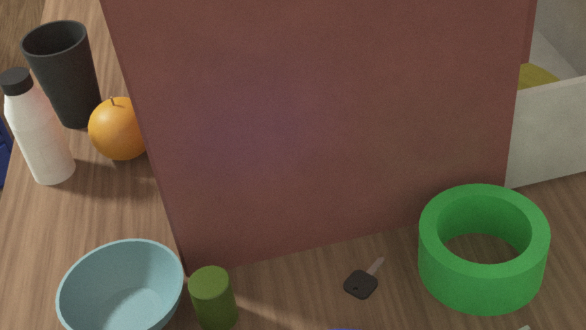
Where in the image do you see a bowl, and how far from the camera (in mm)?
(121, 287), 639 mm

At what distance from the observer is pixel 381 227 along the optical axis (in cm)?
66.0

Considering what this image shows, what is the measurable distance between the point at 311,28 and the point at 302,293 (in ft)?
0.770

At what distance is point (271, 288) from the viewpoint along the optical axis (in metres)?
0.629

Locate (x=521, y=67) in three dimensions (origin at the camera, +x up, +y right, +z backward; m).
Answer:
(0.105, 0.247, -0.784)

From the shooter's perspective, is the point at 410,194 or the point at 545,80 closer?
the point at 410,194

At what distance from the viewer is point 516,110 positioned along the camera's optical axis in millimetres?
617

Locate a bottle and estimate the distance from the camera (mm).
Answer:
(36, 128), 709 mm

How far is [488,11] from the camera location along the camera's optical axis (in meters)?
0.531

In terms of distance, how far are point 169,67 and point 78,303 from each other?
0.773 feet

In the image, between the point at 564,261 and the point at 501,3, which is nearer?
the point at 501,3

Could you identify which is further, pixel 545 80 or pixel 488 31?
pixel 545 80

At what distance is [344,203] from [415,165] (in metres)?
0.069

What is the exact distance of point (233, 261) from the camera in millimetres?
645

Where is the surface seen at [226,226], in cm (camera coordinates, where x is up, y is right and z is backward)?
(-5.2, -5.6, -61.5)

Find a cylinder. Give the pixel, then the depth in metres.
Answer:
(213, 298), 0.568 metres

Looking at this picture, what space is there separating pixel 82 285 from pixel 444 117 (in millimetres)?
336

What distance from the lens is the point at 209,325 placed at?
592 millimetres

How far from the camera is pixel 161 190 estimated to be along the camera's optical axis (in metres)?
0.577

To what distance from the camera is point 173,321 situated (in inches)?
24.17
